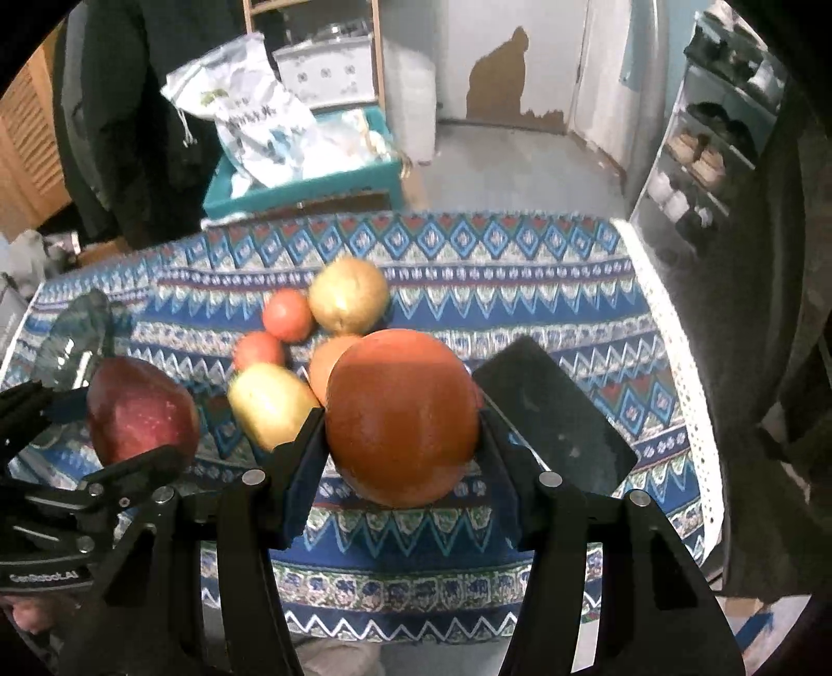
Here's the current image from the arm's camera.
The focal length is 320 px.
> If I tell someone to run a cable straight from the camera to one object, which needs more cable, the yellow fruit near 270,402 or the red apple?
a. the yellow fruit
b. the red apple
a. the yellow fruit
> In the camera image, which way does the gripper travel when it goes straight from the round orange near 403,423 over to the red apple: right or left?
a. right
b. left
b. left
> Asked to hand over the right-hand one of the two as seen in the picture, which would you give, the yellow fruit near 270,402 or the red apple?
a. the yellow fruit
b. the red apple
a. the yellow fruit
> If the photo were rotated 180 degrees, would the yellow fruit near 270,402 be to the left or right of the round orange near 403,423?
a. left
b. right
b. right
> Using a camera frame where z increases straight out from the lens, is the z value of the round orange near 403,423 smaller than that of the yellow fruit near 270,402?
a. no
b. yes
b. yes
